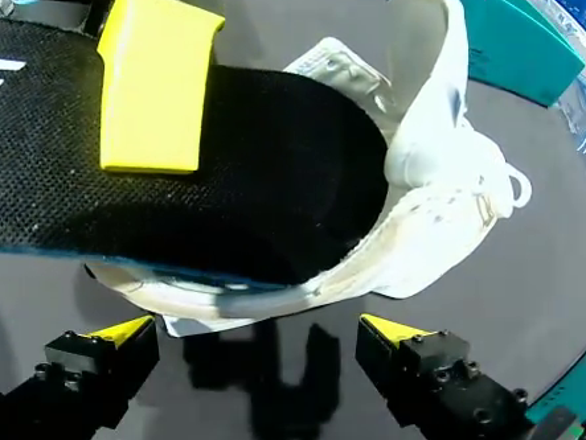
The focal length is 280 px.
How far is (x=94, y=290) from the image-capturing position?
159 millimetres

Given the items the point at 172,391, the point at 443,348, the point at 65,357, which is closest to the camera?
the point at 65,357

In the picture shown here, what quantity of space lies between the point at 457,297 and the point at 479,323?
35mm

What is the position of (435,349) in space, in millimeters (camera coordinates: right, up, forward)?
(47, -41, 74)

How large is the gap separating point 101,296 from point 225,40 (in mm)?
289

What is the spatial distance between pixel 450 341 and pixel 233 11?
40.8cm

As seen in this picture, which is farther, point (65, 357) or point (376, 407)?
point (376, 407)

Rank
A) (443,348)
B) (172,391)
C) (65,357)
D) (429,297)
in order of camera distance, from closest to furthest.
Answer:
(65,357) → (443,348) → (172,391) → (429,297)

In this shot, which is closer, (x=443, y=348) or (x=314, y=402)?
(x=443, y=348)

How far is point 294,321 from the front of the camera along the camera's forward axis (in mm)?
172

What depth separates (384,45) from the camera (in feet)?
0.970

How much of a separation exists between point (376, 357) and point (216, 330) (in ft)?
0.343

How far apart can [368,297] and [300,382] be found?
7.2cm

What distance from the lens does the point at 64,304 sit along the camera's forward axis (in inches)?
5.92

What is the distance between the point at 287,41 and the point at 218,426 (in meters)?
0.364

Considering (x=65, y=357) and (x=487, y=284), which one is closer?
(x=65, y=357)

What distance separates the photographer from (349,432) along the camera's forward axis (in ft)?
0.484

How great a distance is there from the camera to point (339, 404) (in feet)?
0.508

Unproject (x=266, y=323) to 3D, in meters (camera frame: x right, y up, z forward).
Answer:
(-0.016, -0.066, 0.170)

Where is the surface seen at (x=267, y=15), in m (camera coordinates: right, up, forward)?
(-0.024, 0.269, 0.295)

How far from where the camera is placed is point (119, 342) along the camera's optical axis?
7.4 cm

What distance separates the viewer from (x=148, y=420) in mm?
133

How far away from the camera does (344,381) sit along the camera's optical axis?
161mm
